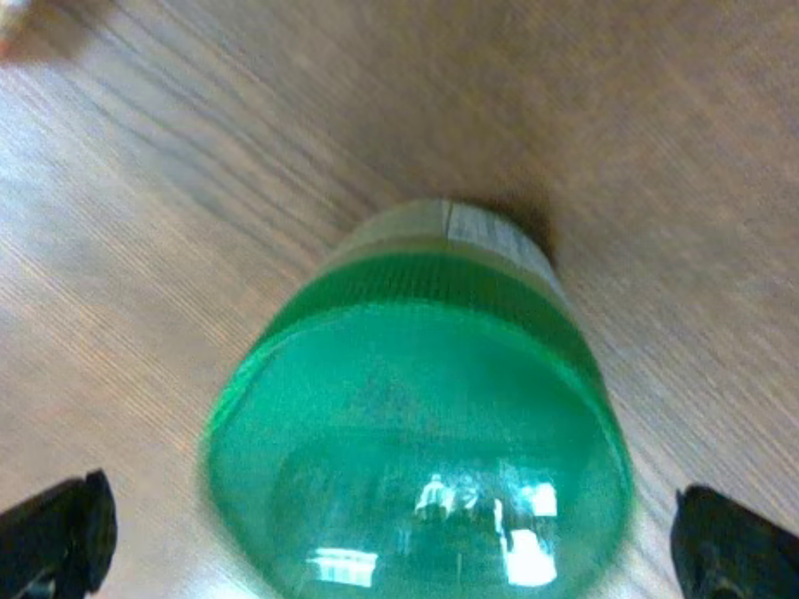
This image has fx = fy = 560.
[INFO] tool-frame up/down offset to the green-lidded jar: up by 3.2 centimeters
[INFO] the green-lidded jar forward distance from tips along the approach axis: 1.1 centimeters
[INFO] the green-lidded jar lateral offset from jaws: right by 0.9 centimeters
